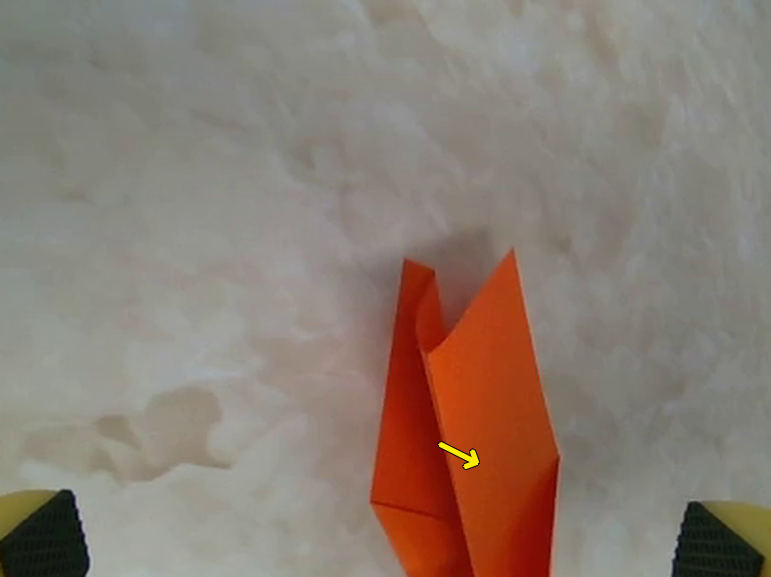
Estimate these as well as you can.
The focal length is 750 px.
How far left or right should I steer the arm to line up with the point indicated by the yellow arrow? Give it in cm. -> Approximately 3.2 cm right.
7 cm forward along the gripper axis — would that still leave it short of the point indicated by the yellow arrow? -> Yes
